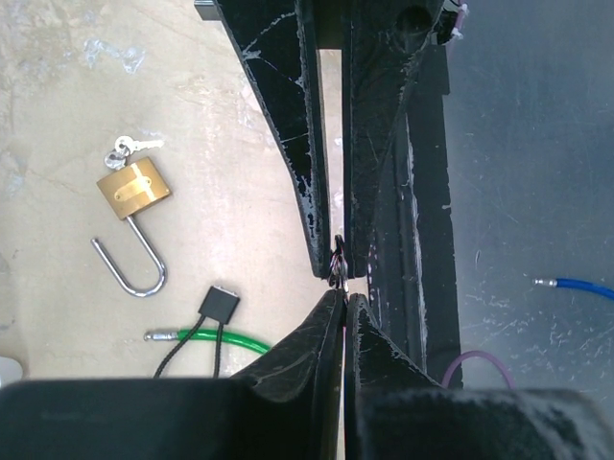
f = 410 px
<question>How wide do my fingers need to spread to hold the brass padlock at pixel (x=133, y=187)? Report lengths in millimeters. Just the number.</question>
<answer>57</answer>
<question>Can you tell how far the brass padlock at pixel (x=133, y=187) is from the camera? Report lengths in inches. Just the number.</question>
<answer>16.5</answer>
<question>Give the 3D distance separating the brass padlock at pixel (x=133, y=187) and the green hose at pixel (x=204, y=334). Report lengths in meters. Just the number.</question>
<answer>0.169</answer>
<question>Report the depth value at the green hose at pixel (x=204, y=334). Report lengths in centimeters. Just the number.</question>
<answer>43.3</answer>
